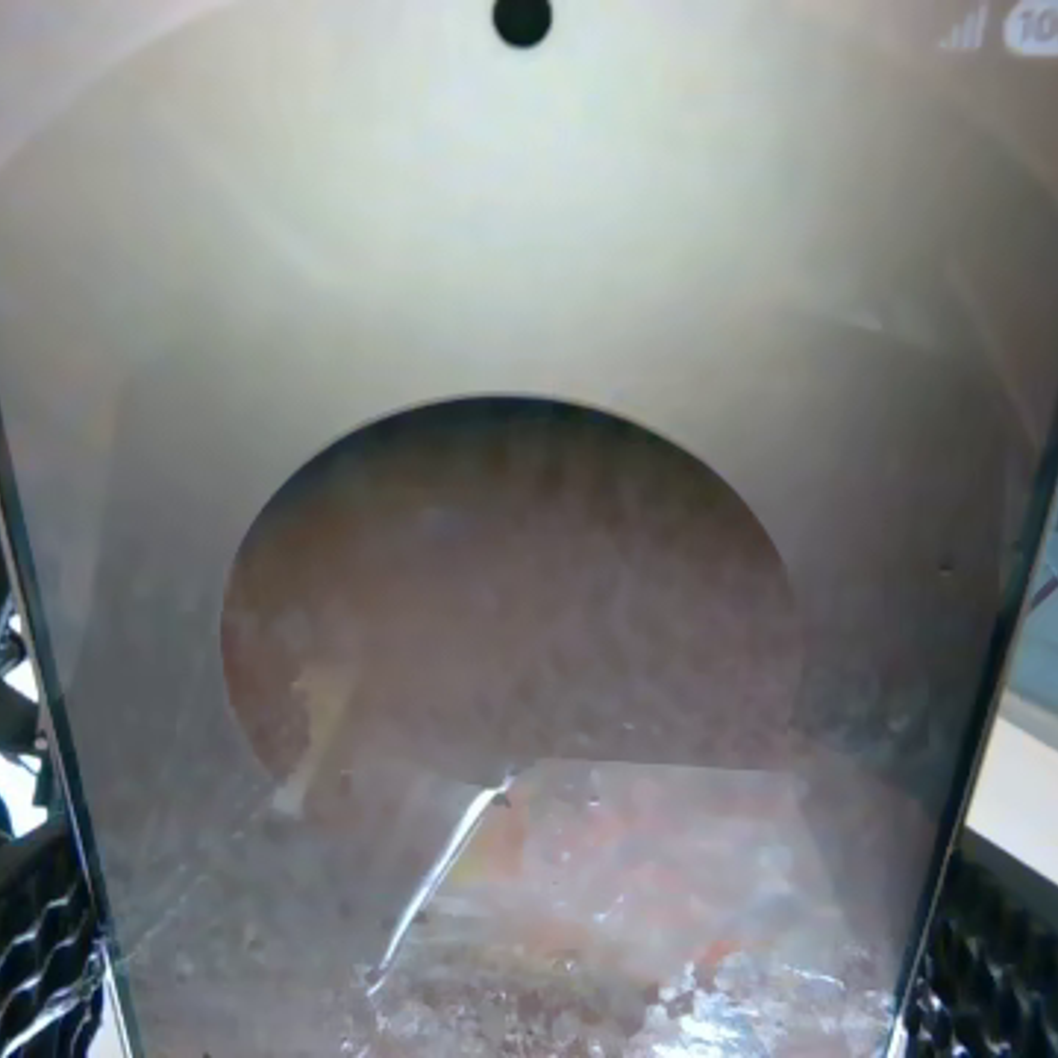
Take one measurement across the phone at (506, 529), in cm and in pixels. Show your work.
True size ≈ 8.2 cm
Opposite edges: (4, 529), (1041, 529)
Size in the image = 1041 - 4 = 1037 px
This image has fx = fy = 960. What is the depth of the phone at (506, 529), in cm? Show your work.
Distance from the camera = focal length · true size / size in the image = 960 · 8.2 / 1037 = 7.6 cm
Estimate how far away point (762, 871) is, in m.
0.086
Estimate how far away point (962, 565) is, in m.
0.076
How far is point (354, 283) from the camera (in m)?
0.068
